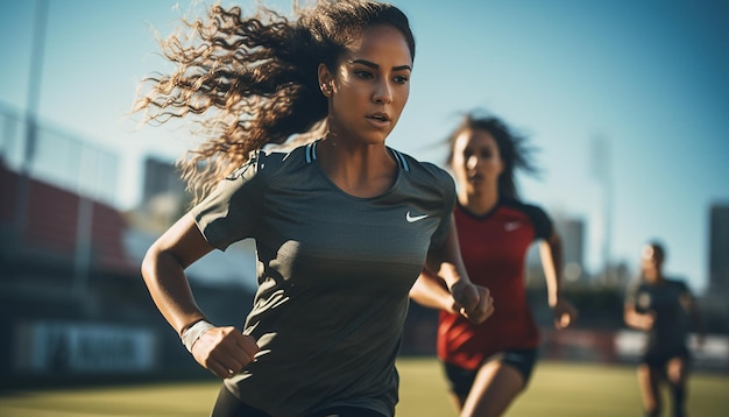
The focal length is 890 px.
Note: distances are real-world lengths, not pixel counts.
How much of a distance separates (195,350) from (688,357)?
10.3 m

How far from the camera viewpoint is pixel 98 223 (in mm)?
29469

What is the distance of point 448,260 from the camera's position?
3.62 m

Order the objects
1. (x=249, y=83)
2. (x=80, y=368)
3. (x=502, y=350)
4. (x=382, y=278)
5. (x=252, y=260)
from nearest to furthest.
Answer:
(x=382, y=278) → (x=249, y=83) → (x=502, y=350) → (x=80, y=368) → (x=252, y=260)

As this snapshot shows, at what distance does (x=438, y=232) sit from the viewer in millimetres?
3576

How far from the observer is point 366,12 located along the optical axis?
332 cm

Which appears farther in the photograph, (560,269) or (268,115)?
(560,269)

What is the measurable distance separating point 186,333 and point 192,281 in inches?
982

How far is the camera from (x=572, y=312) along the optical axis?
5395 millimetres

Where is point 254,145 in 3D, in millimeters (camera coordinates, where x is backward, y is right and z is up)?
(-3840, -474, 273)

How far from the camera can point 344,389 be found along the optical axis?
318cm

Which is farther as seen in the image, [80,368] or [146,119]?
[80,368]

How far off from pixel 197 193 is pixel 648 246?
352 inches

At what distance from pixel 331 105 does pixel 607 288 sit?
39345 millimetres

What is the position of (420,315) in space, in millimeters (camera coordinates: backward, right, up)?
(-38719, 2452, -4627)

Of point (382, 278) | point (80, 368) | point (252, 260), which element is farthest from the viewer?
point (252, 260)

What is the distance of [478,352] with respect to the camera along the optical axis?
574 centimetres

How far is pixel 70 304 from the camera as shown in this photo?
66.0 feet

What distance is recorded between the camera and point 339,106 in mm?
3299

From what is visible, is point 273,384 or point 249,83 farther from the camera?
point 249,83

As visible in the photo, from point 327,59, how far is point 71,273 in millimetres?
19416

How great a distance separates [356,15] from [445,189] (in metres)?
0.74

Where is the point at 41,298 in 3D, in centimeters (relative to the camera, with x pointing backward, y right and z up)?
(-1880, -681, -190)
